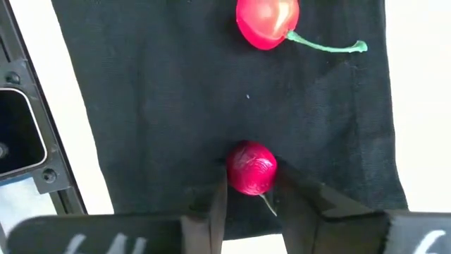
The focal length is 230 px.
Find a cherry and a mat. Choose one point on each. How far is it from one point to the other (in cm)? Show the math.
Cherry: at (266, 20), depth: about 8.8 cm
Mat: at (176, 106), depth: about 10.9 cm
Gap across the image: about 5.1 cm
Depth gap = 10.9 - 8.8 = 2.1 cm
Distance = sqrt(gap across the image^2 + depth gap^2) = sqrt(5.1^2 + 2.1^2) = 5.5 cm
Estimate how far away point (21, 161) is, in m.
0.11
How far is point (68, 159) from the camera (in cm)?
13.5
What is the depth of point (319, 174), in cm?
10.3
